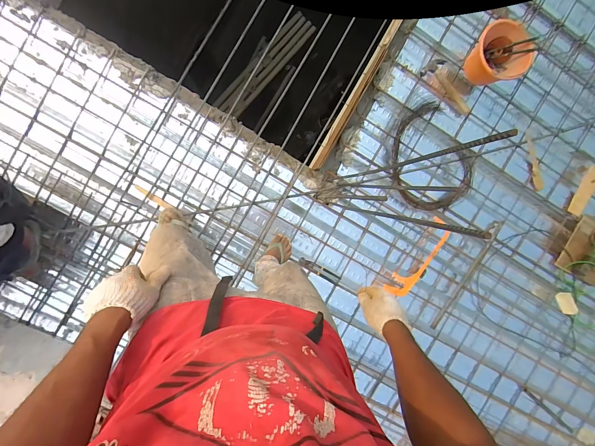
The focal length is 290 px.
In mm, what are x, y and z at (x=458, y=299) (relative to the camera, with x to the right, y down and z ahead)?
(857, 406, 1550)

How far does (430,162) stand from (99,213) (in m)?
1.597

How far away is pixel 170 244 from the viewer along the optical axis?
66.9 centimetres

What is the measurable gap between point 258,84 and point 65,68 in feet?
2.770

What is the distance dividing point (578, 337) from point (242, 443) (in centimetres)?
227.8

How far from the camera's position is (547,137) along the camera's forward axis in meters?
1.630

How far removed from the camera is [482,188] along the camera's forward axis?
1.619 m

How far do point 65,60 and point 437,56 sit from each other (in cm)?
172.5

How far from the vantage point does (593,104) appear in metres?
1.745

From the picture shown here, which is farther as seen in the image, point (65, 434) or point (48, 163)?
point (48, 163)

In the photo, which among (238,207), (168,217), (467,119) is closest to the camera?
(168,217)

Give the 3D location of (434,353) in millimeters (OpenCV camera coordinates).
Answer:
(703, 673, 1493)

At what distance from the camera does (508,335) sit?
1624 millimetres

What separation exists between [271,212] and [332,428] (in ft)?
3.848

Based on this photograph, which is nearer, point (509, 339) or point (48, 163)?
point (48, 163)

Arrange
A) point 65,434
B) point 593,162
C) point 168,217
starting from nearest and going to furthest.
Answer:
point 65,434, point 168,217, point 593,162

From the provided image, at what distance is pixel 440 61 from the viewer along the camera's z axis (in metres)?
1.434

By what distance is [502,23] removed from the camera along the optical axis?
50.85 inches

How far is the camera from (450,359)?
60.05 inches

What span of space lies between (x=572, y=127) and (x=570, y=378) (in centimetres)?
149.5

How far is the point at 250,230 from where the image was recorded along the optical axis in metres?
1.390

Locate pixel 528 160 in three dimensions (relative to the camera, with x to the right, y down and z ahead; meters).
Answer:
(1.260, -0.344, 1.588)

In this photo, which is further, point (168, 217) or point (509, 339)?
point (509, 339)
